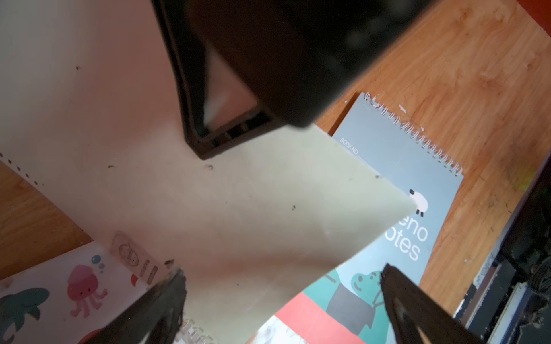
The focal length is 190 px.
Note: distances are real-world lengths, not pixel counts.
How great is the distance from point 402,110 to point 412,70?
0.056 meters

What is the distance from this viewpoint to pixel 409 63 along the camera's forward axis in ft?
0.803

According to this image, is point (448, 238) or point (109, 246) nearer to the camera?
point (109, 246)

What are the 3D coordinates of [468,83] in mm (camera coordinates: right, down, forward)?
(254, -105, 254)

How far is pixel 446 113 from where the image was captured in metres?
0.241

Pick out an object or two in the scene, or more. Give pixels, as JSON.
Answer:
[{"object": "pale notebook", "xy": [238, 193]}]

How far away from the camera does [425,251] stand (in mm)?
206

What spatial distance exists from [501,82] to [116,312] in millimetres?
502

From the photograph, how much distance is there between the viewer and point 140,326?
0.213 ft

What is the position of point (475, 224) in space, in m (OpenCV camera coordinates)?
(0.231, 0.062, 0.223)

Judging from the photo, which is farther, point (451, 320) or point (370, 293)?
point (370, 293)

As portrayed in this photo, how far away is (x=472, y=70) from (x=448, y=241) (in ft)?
0.714

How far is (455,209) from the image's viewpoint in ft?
0.727

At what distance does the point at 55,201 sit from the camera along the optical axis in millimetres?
164

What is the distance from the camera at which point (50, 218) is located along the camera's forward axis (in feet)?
0.531

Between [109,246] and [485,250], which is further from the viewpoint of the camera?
[485,250]

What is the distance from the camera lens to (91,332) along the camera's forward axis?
151 mm

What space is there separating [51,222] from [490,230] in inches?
17.49
